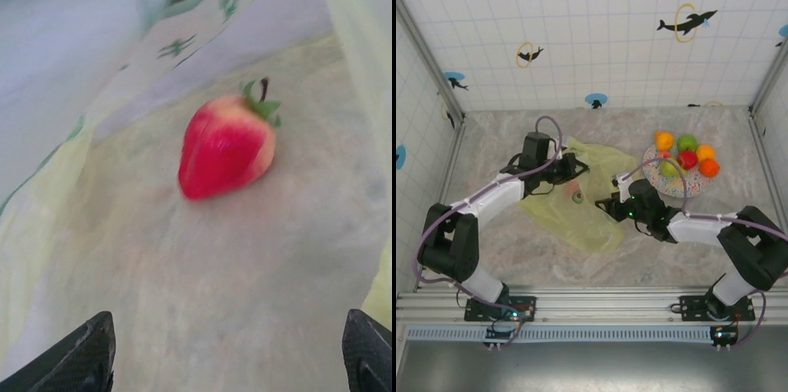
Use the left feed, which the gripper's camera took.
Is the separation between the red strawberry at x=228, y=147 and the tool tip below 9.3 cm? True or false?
false

